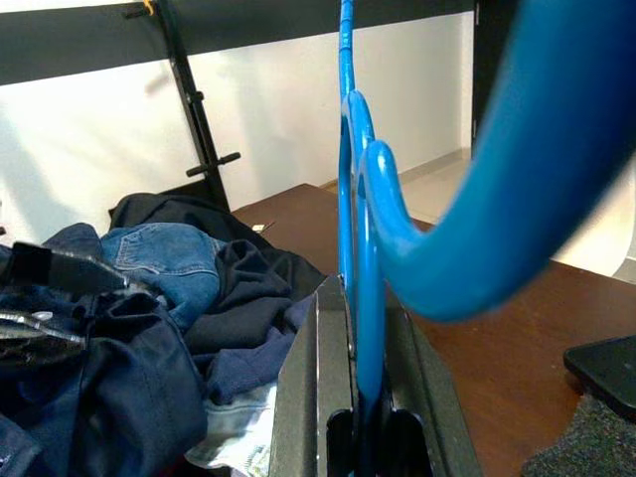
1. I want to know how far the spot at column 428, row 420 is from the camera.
The depth of the spot at column 428, row 420 is 6.5cm.
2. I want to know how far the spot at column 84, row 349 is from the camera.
The depth of the spot at column 84, row 349 is 23.9cm.
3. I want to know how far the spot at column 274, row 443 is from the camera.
The depth of the spot at column 274, row 443 is 6.4cm.
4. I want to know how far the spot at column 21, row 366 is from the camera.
The depth of the spot at column 21, row 366 is 21.4cm.
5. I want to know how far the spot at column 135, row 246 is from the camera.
The depth of the spot at column 135, row 246 is 33.8cm.
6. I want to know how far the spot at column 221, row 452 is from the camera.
The depth of the spot at column 221, row 452 is 25.4cm.
